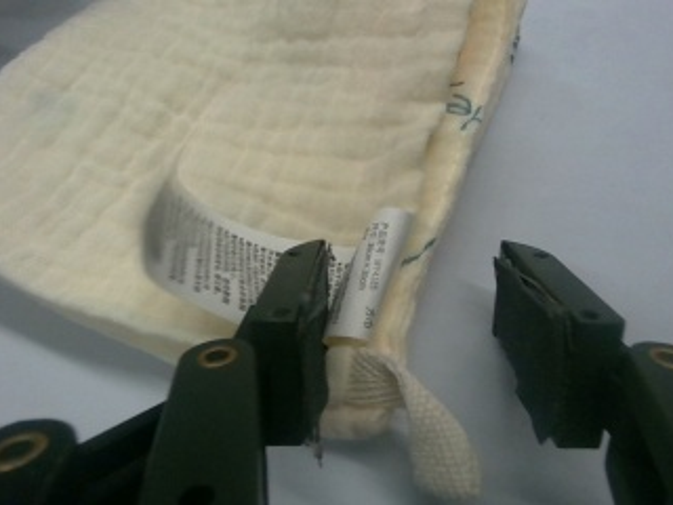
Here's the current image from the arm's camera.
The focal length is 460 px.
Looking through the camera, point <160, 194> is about 13.0 centimeters away.
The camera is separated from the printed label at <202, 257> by 11.0 centimeters.
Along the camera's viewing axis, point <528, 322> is 7.8 centimeters out.
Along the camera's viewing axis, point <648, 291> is 10.6 centimeters out.
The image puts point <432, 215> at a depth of 10.6 centimeters.
